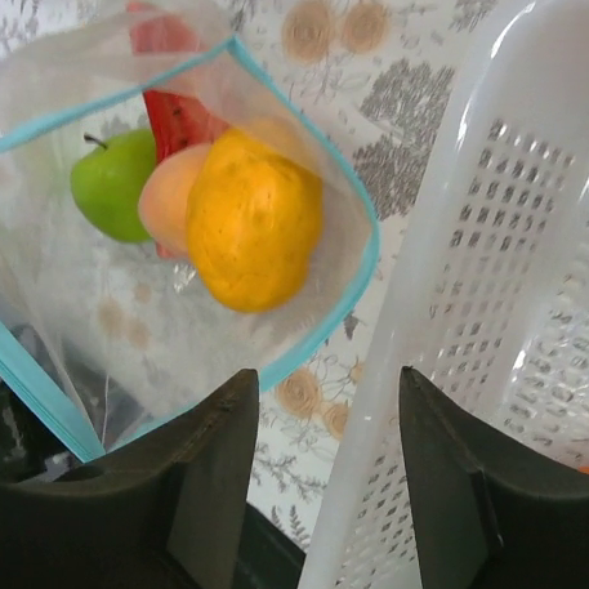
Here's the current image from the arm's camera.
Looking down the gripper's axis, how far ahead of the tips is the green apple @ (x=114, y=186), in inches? 7.8 inches
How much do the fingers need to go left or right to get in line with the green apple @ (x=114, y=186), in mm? 145 millimetres to the left
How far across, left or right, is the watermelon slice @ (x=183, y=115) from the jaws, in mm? 93 millimetres to the left
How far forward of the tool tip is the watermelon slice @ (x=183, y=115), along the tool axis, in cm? 21.8 centimetres
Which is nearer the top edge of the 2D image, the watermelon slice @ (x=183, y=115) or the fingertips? the watermelon slice @ (x=183, y=115)
